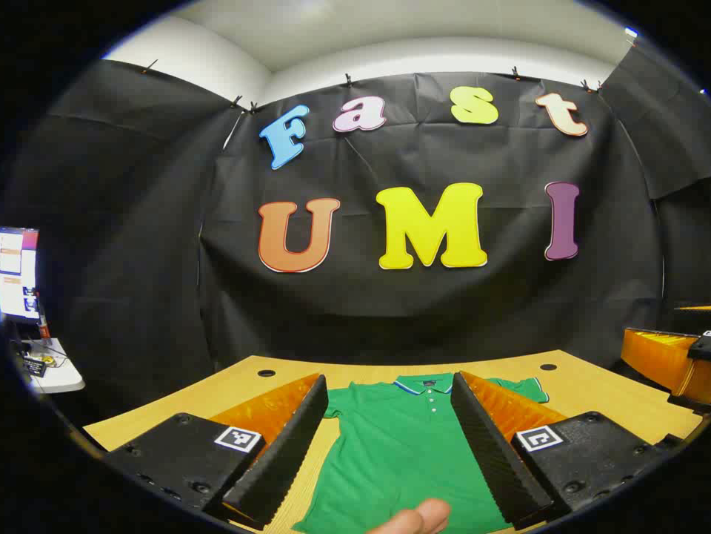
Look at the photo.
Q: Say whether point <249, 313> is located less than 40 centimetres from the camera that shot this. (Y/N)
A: N
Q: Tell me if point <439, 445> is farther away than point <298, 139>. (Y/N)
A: N
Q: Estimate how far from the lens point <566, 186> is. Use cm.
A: 52.9
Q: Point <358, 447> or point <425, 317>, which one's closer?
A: point <358, 447>
